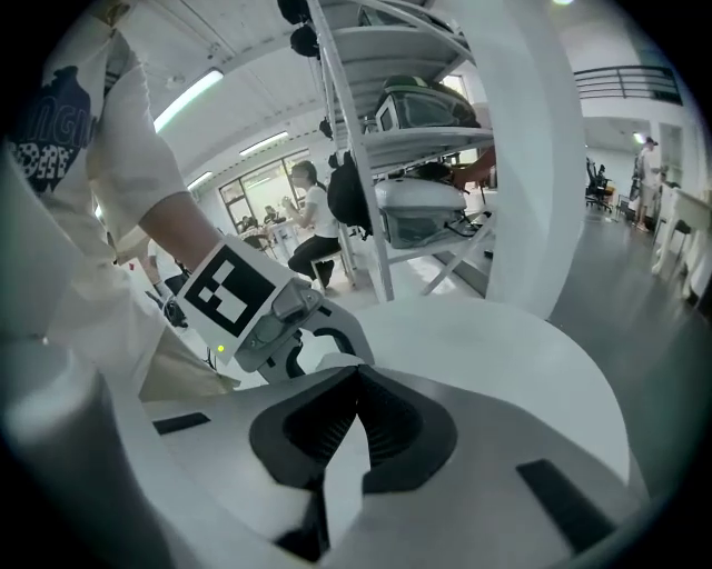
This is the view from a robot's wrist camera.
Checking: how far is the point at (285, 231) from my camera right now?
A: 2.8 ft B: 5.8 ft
B
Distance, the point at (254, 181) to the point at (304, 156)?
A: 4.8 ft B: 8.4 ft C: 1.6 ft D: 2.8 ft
A
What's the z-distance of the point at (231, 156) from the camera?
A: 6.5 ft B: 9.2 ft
B
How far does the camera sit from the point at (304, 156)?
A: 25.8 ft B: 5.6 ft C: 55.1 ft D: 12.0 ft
D
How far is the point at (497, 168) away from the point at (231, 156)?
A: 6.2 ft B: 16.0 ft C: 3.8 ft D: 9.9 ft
B
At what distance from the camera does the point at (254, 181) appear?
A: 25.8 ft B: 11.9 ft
B
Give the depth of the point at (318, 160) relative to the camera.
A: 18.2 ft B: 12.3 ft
B
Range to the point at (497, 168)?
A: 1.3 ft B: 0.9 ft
A
